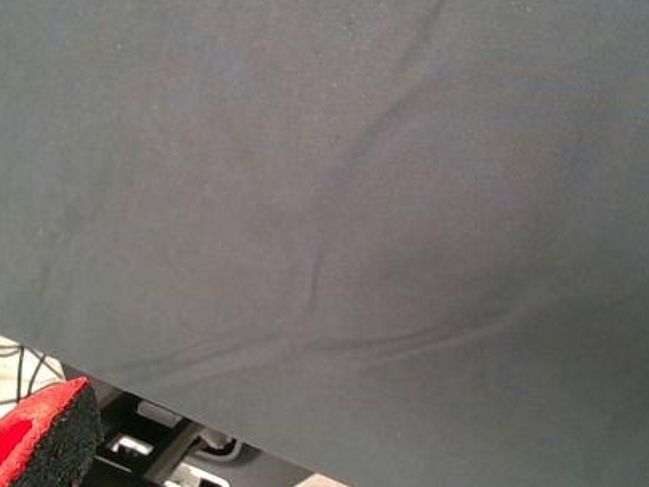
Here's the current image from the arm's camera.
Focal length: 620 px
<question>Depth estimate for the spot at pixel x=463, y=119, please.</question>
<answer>approximately 236 millimeters</answer>
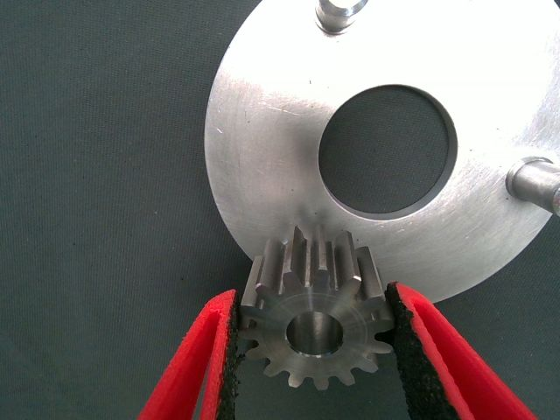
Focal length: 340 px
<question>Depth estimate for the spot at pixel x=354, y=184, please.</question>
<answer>approximately 133 millimeters</answer>
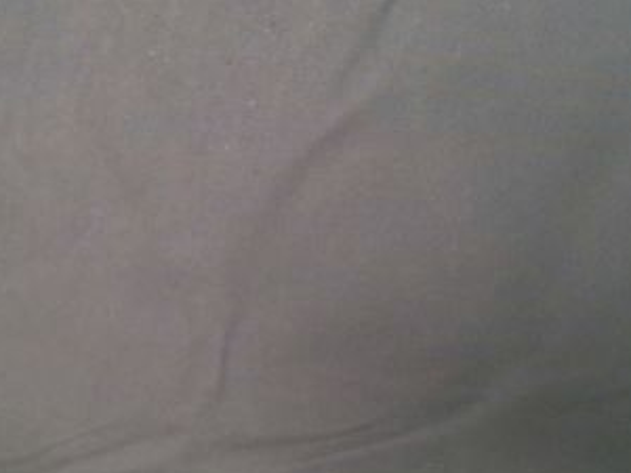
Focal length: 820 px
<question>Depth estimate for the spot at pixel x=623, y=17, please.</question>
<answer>approximately 233 millimeters</answer>
